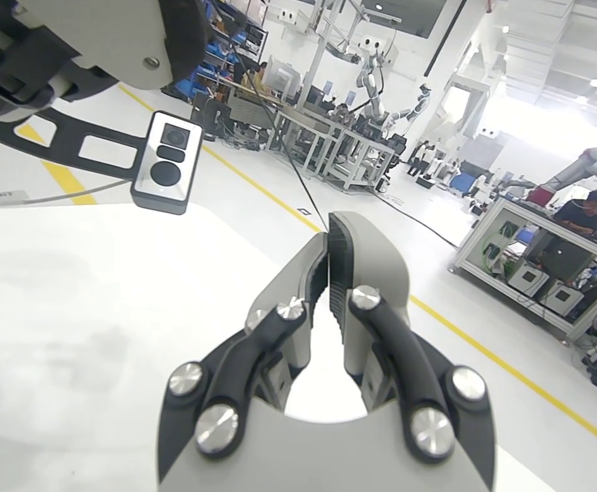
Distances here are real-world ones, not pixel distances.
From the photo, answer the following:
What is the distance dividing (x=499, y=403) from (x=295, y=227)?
6.043 feet

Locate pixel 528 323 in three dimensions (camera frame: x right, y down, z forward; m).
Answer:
(2.296, 0.767, 2.614)

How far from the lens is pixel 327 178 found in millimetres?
4164

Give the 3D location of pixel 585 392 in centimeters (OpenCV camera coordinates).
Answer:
(215.9, 109.4, 195.6)

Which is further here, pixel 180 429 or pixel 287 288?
pixel 287 288

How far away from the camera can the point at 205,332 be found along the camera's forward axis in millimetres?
395

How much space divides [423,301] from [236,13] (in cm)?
464.3

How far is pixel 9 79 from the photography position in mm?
111

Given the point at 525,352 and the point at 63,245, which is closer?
the point at 63,245

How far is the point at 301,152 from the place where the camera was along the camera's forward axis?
425.1 cm

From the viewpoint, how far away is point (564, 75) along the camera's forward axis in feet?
16.336

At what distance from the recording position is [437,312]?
2152mm

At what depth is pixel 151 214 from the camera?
58.1 cm

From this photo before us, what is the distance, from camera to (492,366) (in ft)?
6.009

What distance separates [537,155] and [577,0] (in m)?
2.505

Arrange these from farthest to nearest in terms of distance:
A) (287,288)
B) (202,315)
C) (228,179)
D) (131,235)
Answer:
1. (228,179)
2. (131,235)
3. (202,315)
4. (287,288)

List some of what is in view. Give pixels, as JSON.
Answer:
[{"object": "thin black zip tie", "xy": [292, 162]}]

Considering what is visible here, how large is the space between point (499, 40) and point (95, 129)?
7755 mm
